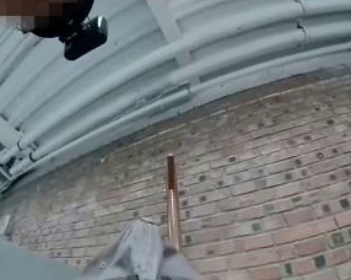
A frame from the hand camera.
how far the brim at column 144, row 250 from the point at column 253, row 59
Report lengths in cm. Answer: ~141.1 centimetres
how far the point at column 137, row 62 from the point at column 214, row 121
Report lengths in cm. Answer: ~58.7 centimetres
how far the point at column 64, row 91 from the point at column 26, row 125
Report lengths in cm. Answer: ~69.1 centimetres
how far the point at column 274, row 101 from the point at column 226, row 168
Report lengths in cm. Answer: ~57.4 centimetres
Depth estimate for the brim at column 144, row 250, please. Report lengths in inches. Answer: ~4.6 inches
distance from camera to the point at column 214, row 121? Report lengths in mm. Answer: ~1185 millimetres
